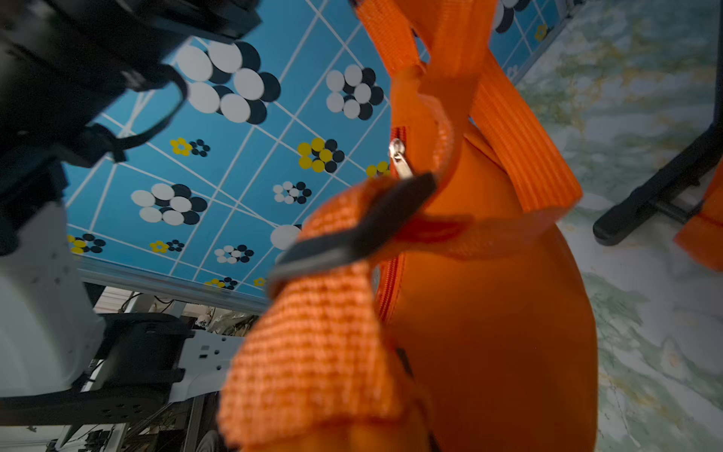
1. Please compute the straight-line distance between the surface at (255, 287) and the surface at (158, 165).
Just about 36.4 cm.
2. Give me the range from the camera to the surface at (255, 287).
Roughly 70.5 cm.
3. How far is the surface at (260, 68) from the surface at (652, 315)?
Close to 63.7 cm.
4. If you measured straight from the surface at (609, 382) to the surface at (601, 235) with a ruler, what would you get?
Just about 15.7 cm.
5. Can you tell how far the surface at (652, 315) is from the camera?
That's 27.7 cm.
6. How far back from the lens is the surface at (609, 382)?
About 28.0 cm from the camera.
